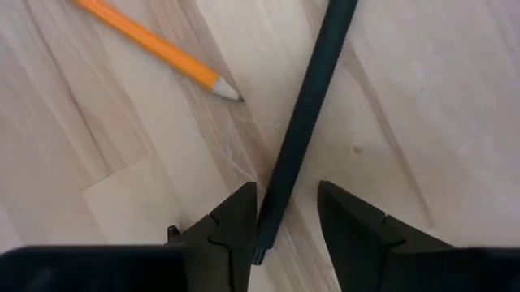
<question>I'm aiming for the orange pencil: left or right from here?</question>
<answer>Left</answer>
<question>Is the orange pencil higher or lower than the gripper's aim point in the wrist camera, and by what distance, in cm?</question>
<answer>6 cm up</answer>
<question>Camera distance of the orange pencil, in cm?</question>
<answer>Approximately 10 cm</answer>
